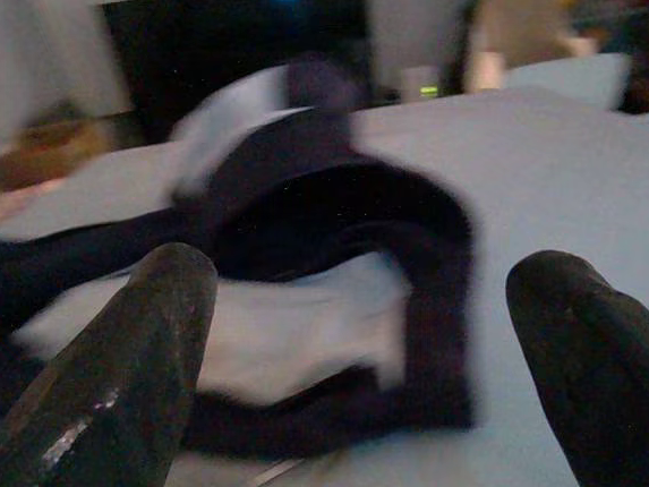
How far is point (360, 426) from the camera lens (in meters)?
0.172

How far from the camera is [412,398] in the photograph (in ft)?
0.560

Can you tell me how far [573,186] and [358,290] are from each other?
0.845 ft

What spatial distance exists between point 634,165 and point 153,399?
47.2cm

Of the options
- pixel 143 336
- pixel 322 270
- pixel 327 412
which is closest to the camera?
pixel 143 336

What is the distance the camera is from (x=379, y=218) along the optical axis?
0.854ft

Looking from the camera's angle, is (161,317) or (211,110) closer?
(161,317)

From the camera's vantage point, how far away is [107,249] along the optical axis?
12.84 inches

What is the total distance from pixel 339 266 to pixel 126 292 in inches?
7.46

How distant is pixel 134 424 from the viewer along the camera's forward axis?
2.50 inches

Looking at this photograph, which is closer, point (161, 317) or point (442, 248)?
point (161, 317)

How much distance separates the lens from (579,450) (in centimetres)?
7.4

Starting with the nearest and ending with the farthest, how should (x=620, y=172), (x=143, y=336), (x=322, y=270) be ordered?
(x=143, y=336) → (x=322, y=270) → (x=620, y=172)

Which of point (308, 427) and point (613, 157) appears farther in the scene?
point (613, 157)

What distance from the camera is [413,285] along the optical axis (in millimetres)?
217

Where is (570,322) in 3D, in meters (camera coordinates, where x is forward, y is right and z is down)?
(0.076, 0.041, 0.013)

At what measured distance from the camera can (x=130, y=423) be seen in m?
0.063

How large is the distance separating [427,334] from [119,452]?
143 mm

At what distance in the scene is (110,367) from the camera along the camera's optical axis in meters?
0.062

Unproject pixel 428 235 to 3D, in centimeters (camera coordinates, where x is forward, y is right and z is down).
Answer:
(24.8, 5.6, -0.5)

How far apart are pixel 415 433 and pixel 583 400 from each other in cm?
12.5

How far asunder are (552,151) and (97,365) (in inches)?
19.77

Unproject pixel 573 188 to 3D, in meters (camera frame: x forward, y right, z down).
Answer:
(0.388, 0.212, -0.047)
